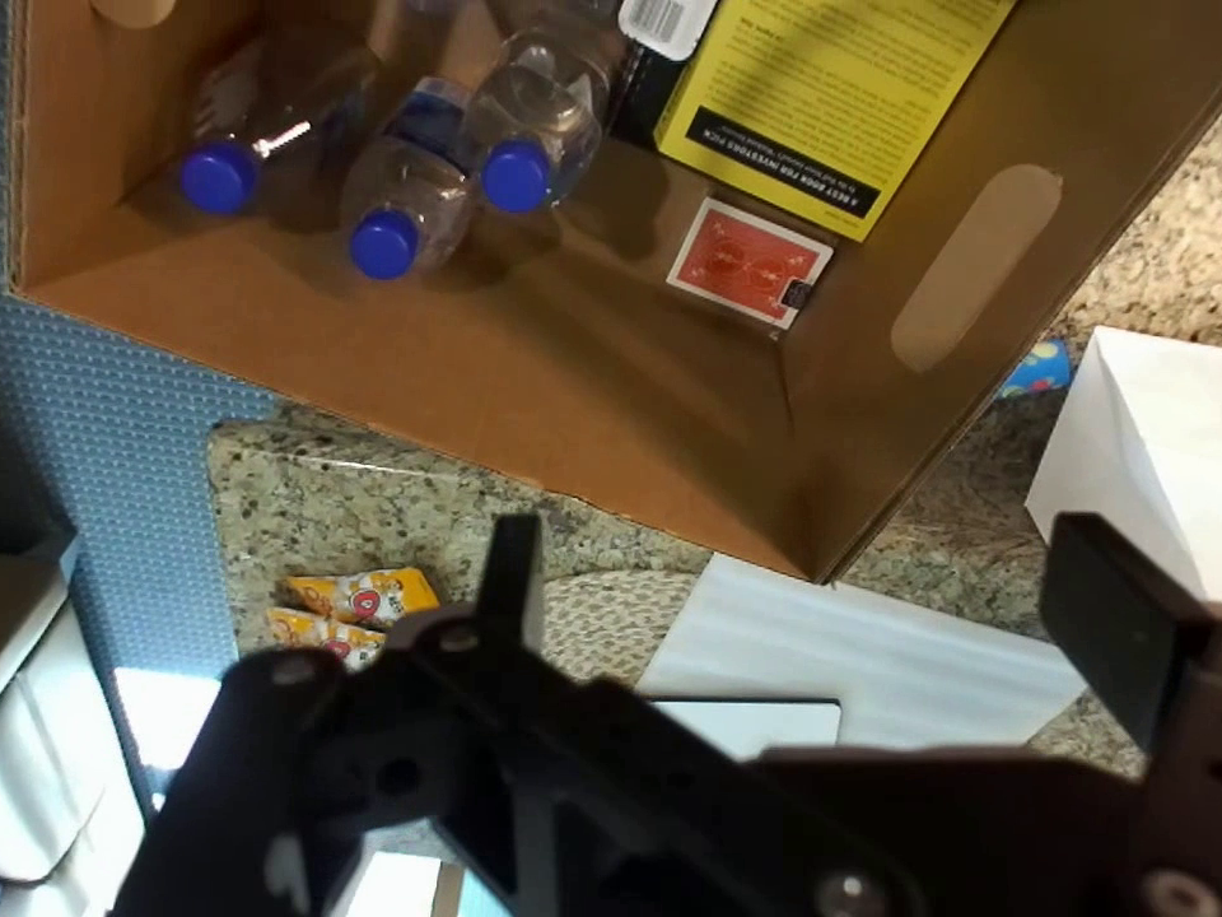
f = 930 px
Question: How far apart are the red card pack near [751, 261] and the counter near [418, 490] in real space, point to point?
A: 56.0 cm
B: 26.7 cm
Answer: B: 26.7 cm

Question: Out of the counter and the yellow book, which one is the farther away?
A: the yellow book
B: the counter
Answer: B: the counter

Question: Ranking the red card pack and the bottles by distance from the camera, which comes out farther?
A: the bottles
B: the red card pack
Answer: B: the red card pack

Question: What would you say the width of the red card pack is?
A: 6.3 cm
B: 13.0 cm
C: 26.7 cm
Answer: A: 6.3 cm

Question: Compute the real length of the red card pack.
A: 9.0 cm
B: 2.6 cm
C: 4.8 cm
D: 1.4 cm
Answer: A: 9.0 cm

